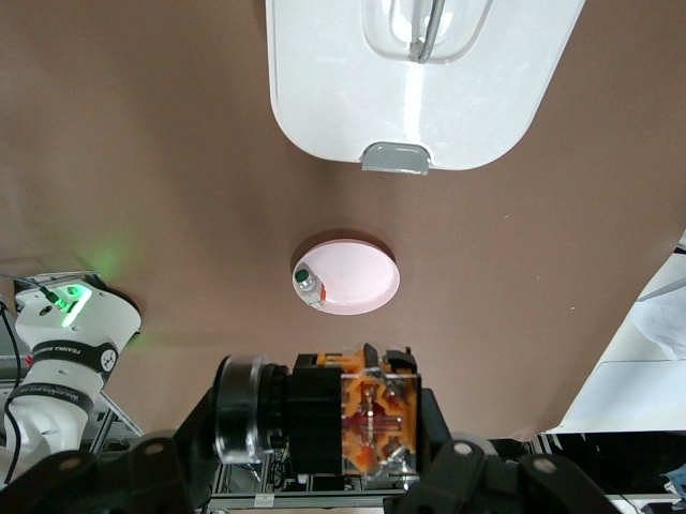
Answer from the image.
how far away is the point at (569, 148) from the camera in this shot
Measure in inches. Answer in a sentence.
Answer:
Looking through the camera, the point at (569, 148) is about 21.8 inches away.
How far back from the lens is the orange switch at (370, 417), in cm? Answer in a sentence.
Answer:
Along the camera's viewing axis, the orange switch at (370, 417) is 13.2 centimeters out.
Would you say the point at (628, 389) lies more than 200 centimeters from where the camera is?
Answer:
No.
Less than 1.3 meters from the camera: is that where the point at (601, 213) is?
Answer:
Yes.
